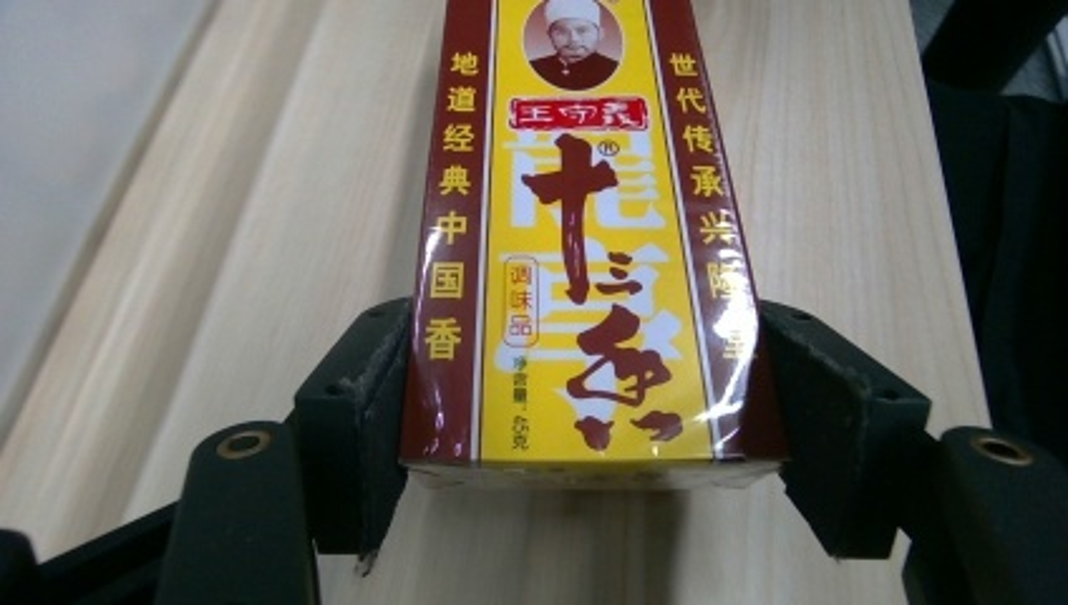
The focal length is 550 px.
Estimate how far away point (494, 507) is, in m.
0.117
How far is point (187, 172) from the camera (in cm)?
14.2
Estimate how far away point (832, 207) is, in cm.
15.0
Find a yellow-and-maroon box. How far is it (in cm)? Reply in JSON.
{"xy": [590, 384], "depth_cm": 7.7}
